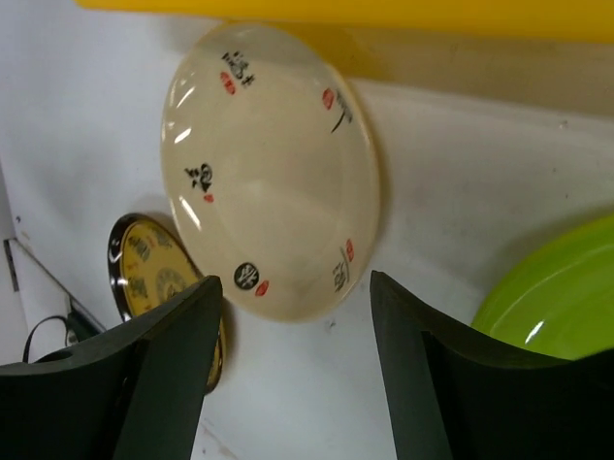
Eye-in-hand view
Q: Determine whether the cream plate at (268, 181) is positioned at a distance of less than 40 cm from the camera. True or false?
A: True.
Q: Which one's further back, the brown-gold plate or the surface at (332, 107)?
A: The brown-gold plate.
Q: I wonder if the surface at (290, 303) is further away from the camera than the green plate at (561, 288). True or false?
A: True.
